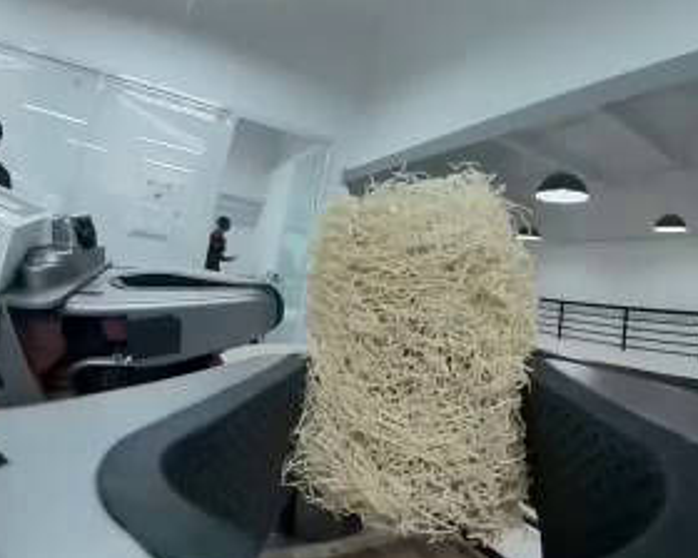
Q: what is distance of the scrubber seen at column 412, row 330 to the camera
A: 8.5 centimetres
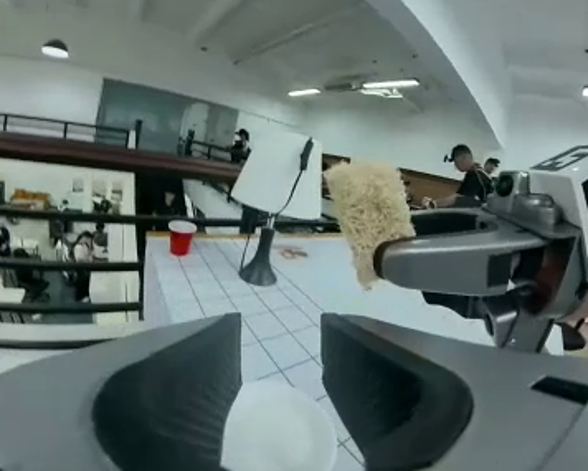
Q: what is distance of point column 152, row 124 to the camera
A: 544.5 centimetres
